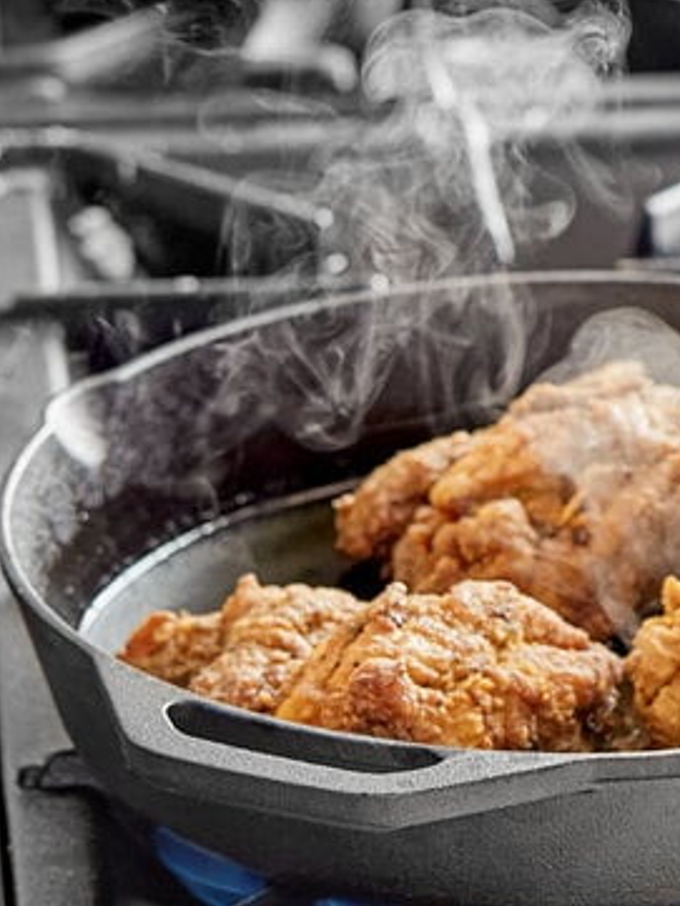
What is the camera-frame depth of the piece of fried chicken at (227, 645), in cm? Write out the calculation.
Edge pixels: (120, 657), (362, 604)
Physical span across the view ≈ 6.6 cm
Span in pixels = √((362 − 120)² + (657 − 604)²) = 248 px
Focal length ≈ 6120 px
Distance from the camera = focal length × physical span / span in pixels = 6120 × 6.6 / 248 = 162.9 cm
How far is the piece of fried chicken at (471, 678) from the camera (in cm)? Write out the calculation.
Edge pixels: (297, 671), (619, 699)
Physical span across the view ≈ 8.4 cm
Span in pixels = √((619 − 297)² + (699 − 671)²) = 323 px
Distance from the camera = focal length × physical span / span in pixels = 6120 × 8.4 / 323 = 159.2 cm
